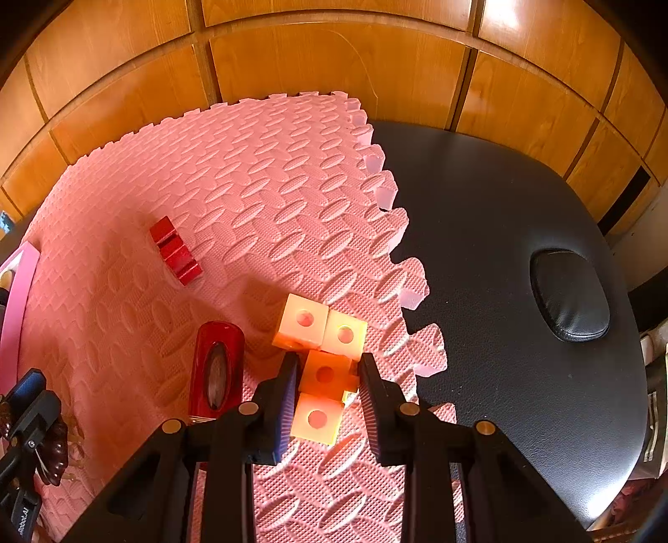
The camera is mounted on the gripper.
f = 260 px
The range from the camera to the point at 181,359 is 12.9 cm.
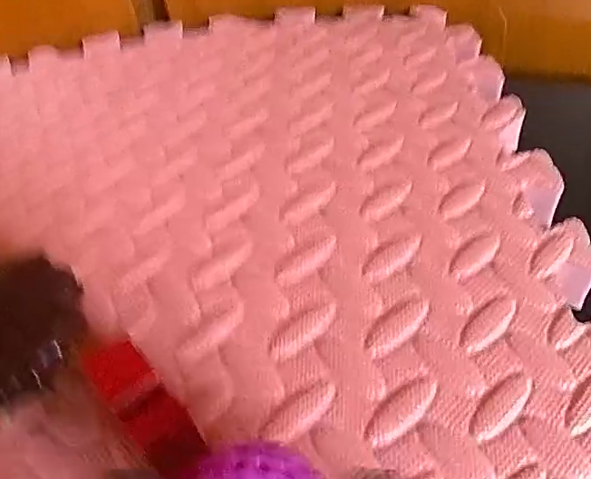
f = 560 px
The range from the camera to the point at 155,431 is 13.1 cm.
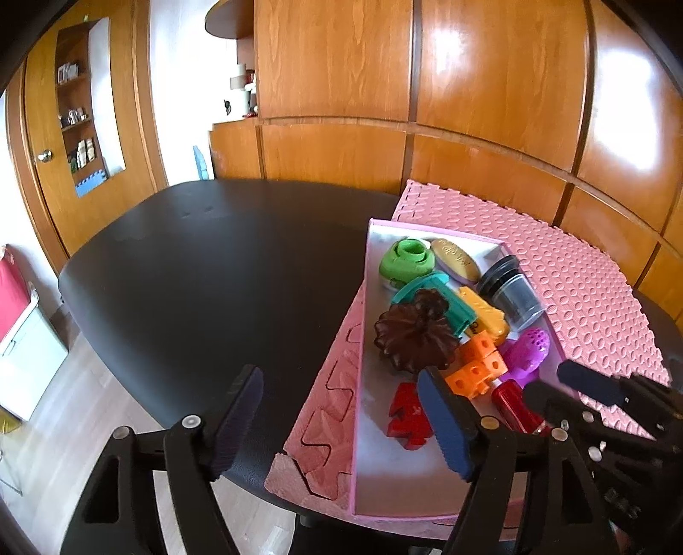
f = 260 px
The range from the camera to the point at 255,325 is 26.4 cm.
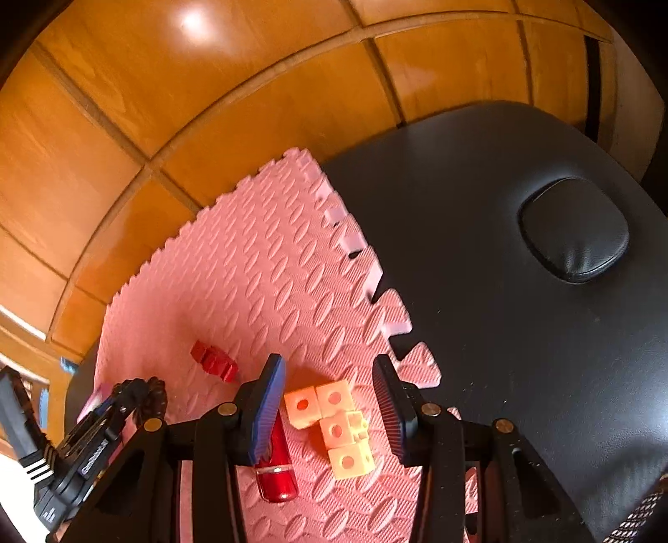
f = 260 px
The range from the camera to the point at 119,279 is 44.2 cm.
